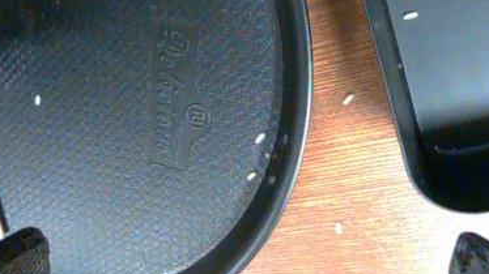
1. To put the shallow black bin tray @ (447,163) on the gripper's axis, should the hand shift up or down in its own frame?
Down.
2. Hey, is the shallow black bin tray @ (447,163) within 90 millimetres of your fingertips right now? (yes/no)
No.
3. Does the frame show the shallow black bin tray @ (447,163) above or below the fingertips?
Above.
